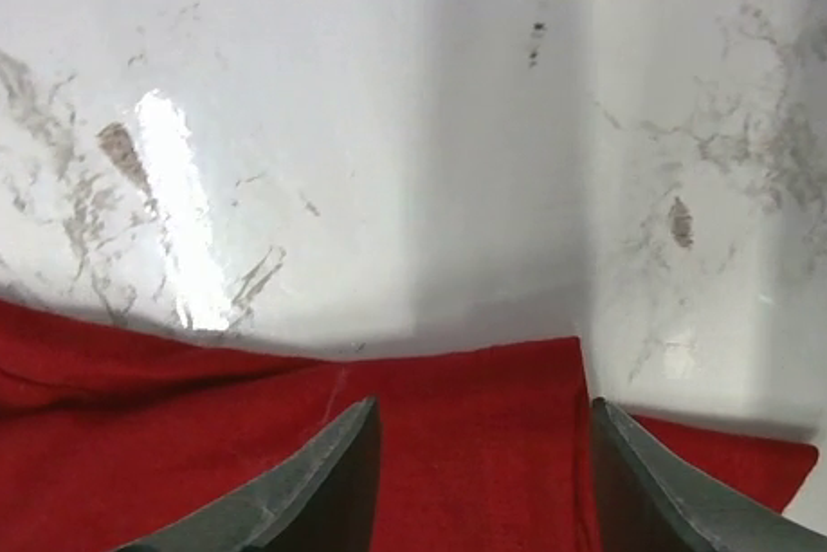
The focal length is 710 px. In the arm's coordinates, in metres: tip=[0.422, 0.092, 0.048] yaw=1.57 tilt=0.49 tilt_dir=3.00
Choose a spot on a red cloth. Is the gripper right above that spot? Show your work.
Red cloth: pixel (72, 437)
Spot straight below the gripper: (474, 357)
Error right in the image ≈ -0.099 m
Error up in the image ≈ -0.014 m
Image right, in the arm's axes = (cos(yaw), sin(yaw)) = (cos(1.57), sin(1.57)) = (0.001, 1.000)
Image up, in the arm's axes = (-sin(yaw), cos(yaw)) = (-1.000, 0.001)
Move = error right × image right + error up × image up = -0.099 × (0.001, 1.000) + (-0.014) × (-1.000, 0.001) = (0.014, -0.099) m
Goal = tip + move = (0.422, 0.092) + (0.014, -0.099) = (0.436, -0.007) m
Length of the move = √(0.014² + (-0.099)²) = 0.100 m
Lined up (within 0.02 m)? 0.100 ≥ 0.02, so no
